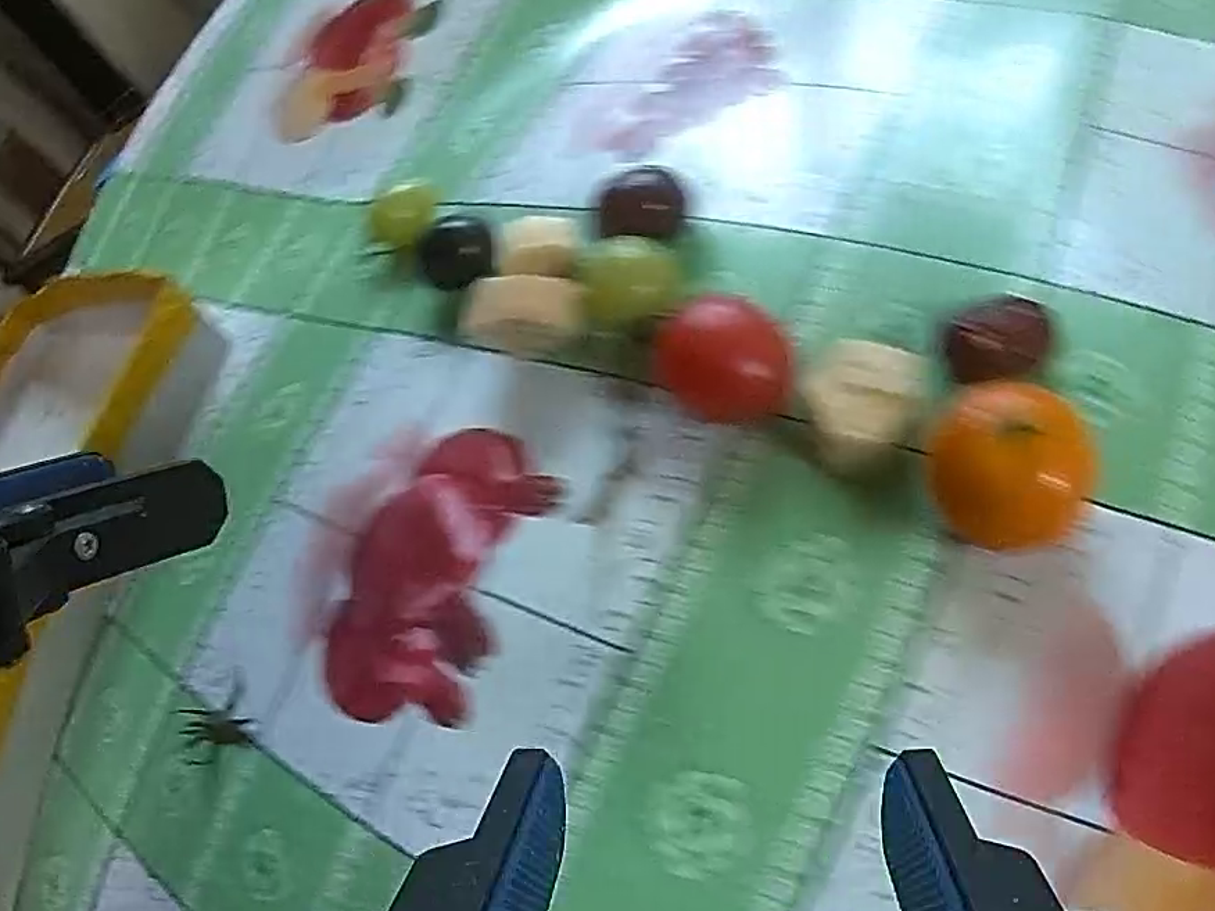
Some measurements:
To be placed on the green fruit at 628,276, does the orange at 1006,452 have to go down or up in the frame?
up

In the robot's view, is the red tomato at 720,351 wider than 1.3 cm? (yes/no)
yes

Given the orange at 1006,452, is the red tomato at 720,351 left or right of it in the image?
left

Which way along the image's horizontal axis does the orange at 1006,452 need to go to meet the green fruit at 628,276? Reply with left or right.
left

